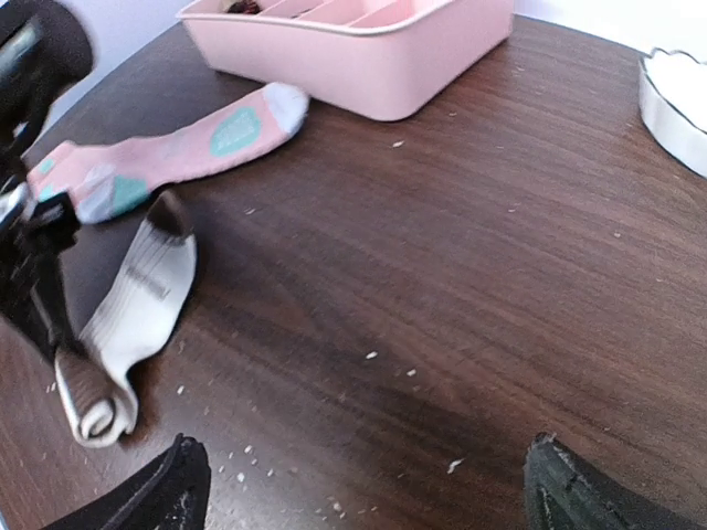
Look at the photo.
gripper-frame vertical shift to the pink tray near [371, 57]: 12.1 cm up.
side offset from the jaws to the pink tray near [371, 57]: 0.6 cm right.
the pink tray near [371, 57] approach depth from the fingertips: 18.9 cm.
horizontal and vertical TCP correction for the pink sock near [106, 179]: 23.7 cm left, 4.2 cm up.
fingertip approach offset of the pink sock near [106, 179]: 23.1 cm.
